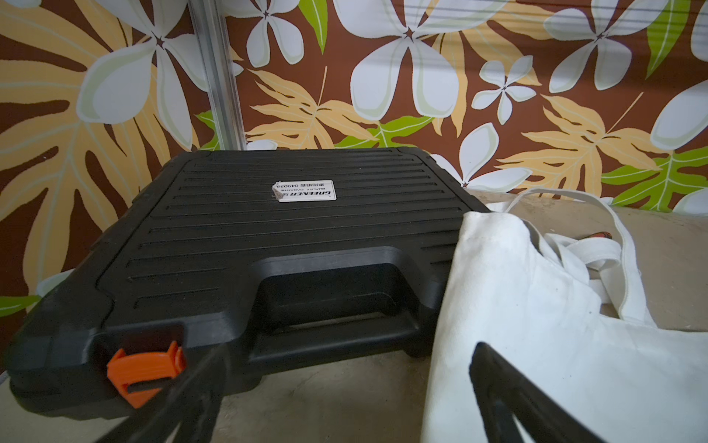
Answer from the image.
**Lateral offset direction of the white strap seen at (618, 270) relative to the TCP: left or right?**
right

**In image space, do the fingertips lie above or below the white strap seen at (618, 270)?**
below

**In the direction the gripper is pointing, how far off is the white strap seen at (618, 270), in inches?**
about 5.8 inches

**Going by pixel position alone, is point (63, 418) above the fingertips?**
no

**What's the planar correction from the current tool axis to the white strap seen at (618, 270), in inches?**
11.1 inches to the right, 3.0 inches down

